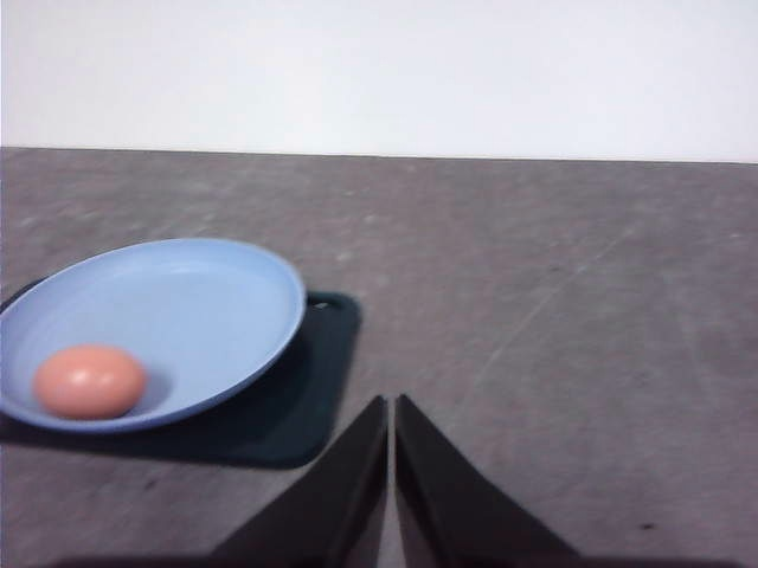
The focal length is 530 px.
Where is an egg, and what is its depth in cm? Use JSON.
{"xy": [89, 381], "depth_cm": 29.0}
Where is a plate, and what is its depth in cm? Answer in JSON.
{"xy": [203, 308], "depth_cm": 40.1}
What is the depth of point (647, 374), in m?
0.358
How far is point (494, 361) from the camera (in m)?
0.369
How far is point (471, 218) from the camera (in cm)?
56.3
